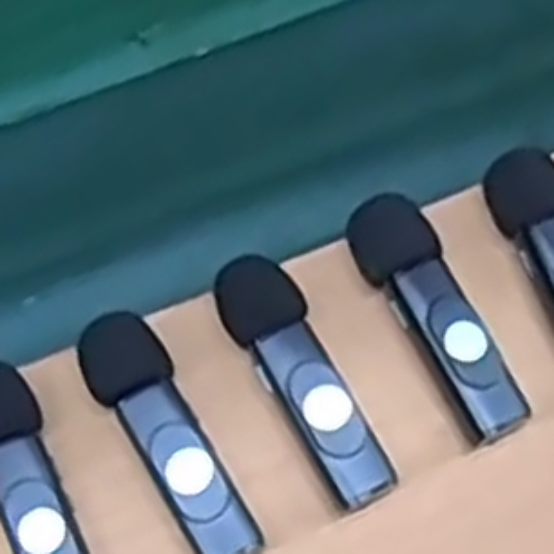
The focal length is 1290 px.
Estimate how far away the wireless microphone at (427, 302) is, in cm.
31.1
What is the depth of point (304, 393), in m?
0.296
